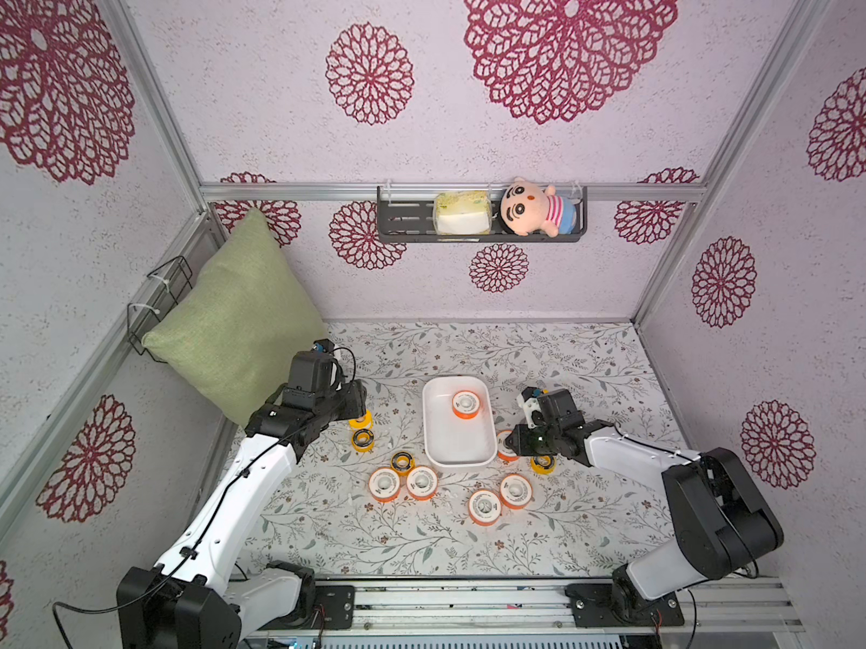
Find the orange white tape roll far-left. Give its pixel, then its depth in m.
(465, 404), 1.033 m
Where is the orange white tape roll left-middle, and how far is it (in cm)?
(383, 484), 90.4 cm
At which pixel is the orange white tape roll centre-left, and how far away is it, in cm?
(422, 482), 90.5 cm
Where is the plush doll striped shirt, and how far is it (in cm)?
(526, 208), 86.2 cm
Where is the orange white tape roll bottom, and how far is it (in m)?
(485, 506), 0.878 m
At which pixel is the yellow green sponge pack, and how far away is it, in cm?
(454, 213), 91.6 cm
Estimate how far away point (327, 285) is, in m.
1.197
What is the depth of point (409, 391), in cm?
107.8
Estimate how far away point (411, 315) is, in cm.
127.7
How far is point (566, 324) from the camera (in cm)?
123.9
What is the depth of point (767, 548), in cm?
45.9
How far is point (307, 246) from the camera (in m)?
1.084
